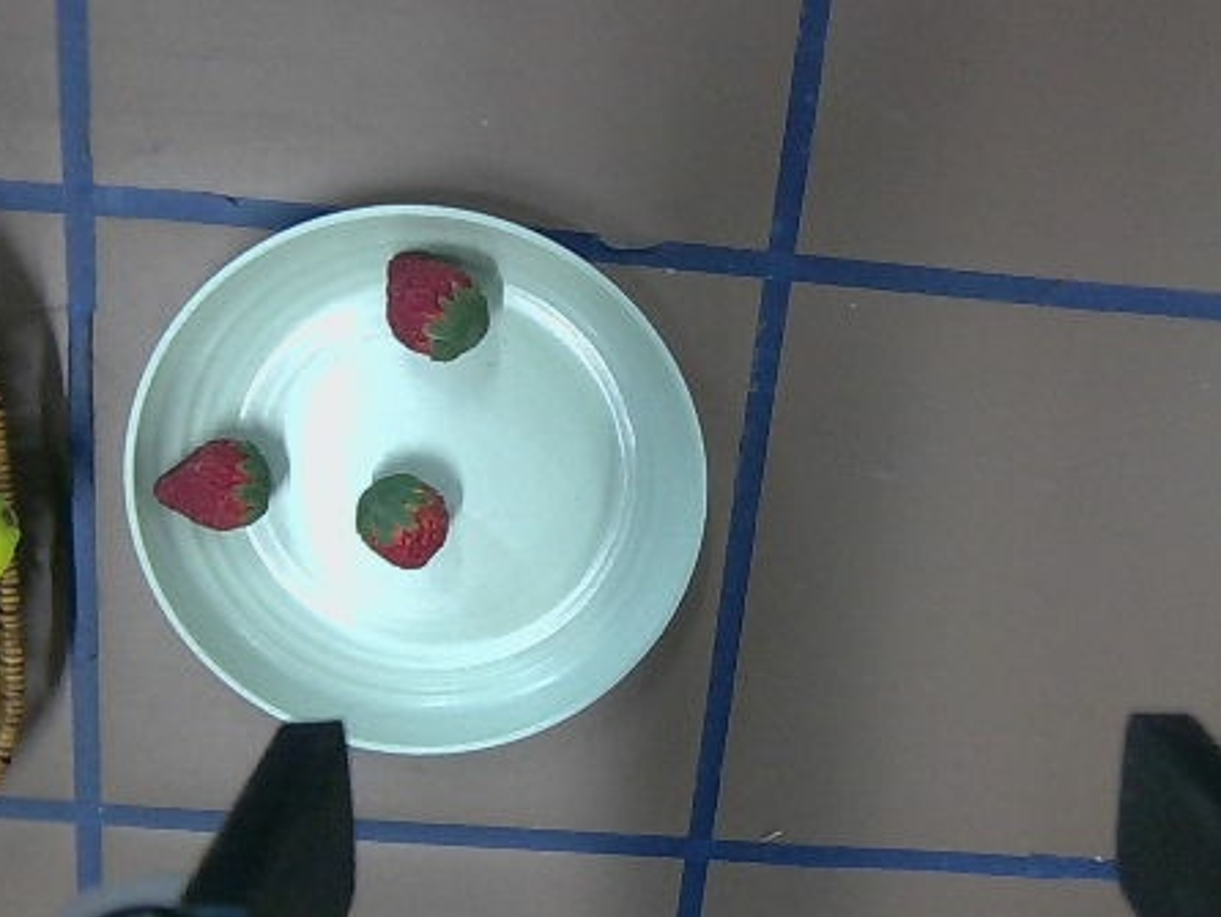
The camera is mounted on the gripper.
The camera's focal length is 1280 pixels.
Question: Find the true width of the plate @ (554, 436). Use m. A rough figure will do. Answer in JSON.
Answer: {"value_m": 0.20}

